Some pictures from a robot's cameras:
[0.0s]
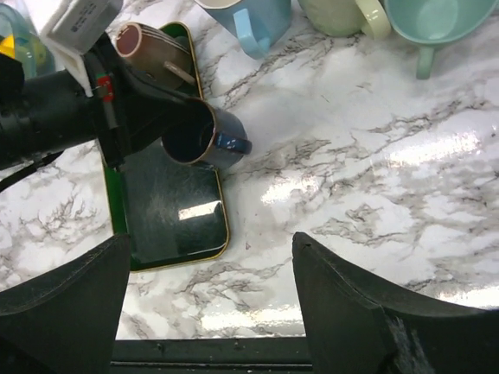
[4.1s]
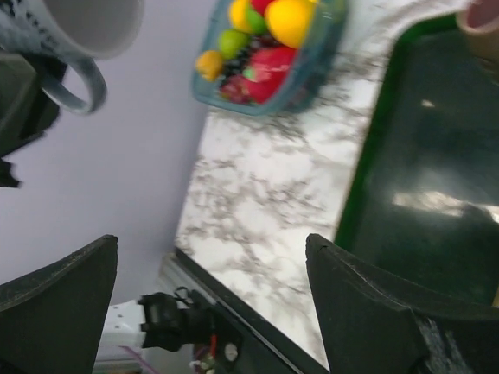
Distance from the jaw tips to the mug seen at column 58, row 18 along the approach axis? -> The mug seen at column 58, row 18: 7.0cm.
